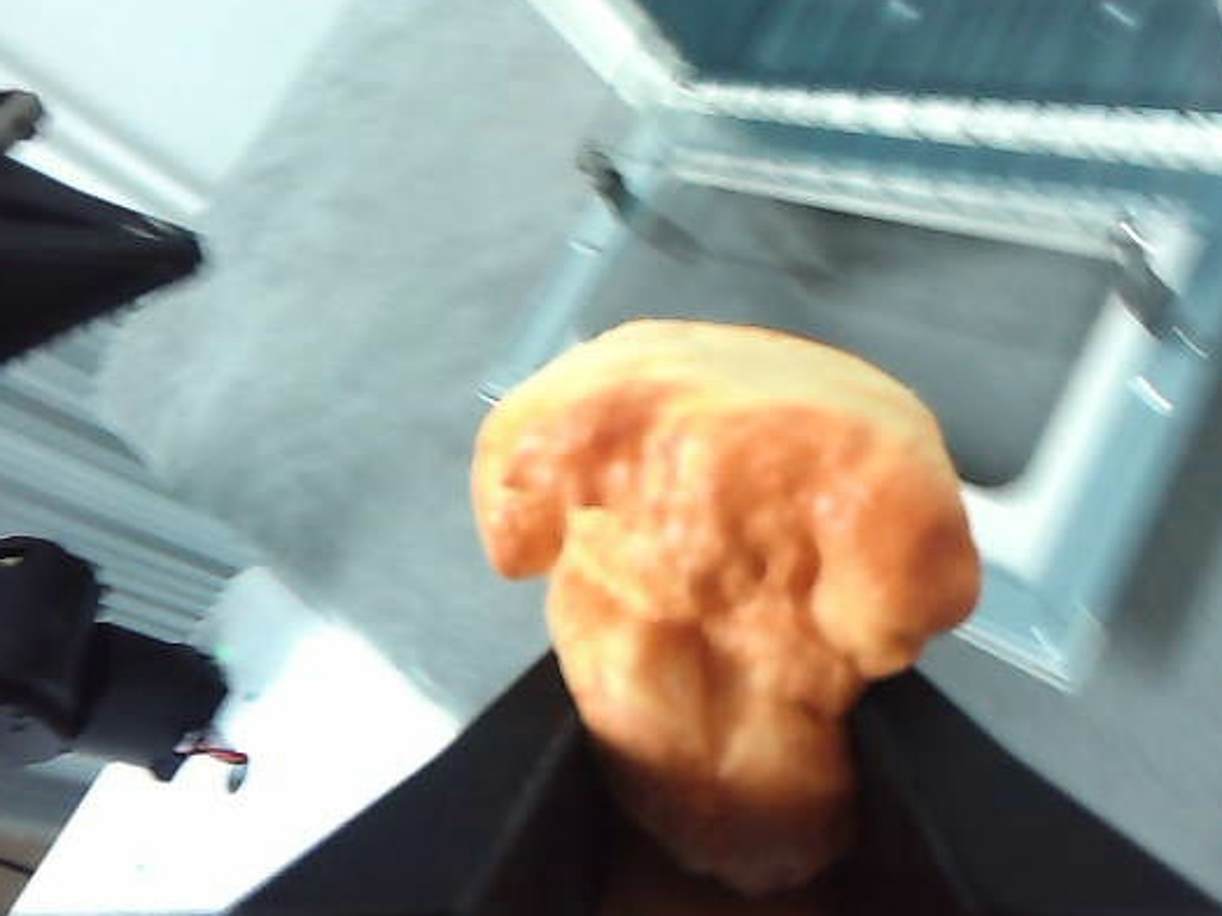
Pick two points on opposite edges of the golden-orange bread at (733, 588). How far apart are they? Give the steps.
Physical size: about 3.7 cm
Edges: (567, 682), (951, 466)
Size in the image = sqrt((951 - 567)^2 + (682 - 466)^2) = 441 px
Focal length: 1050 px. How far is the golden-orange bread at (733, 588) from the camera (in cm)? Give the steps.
Depth = focal length * physical size / size in the image = 1050 * 3.7 / 441 = 8.8 cm
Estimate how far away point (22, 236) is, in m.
0.269
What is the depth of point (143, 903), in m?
0.507
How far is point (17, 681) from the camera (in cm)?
44.5
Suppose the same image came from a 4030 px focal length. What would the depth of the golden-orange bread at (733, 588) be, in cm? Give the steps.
Depth = focal length * physical size / size in the image = 4030 * 3.7 / 441 = 33.8 cm
